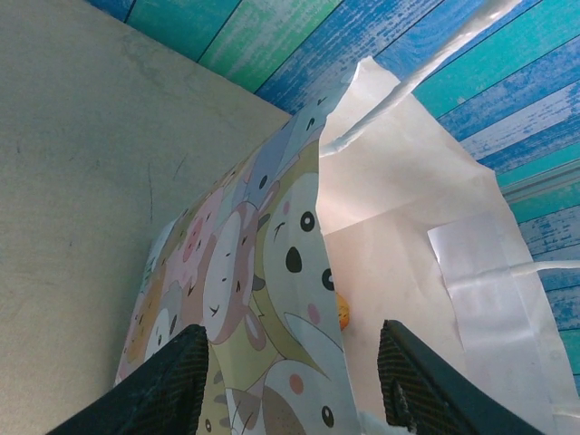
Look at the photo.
ok so the patterned side panel seen at x=264, y=300 and point x=216, y=268, which one is further away from the camera in this shot
Use a full sentence.
Answer:
Comparing how far the patterned side panel seen at x=264, y=300 and point x=216, y=268 are from the camera, the farther is point x=216, y=268.
ok so point x=225, y=77 and point x=279, y=270, which one is further away from the camera in this shot
Use a full sentence.
Answer:
Comparing how far point x=225, y=77 and point x=279, y=270 are from the camera, the farther is point x=225, y=77.
ok so point x=476, y=208 and point x=66, y=159, which one is further away from the camera in this shot
Use a full sentence.
Answer:
Comparing how far point x=476, y=208 and point x=66, y=159 are from the camera, the farther is point x=66, y=159.
ok so point x=533, y=245 and point x=52, y=422, which one is further away from the camera in this shot
Use a full sentence.
Answer:
Comparing how far point x=533, y=245 and point x=52, y=422 are from the camera, the farther is point x=533, y=245.
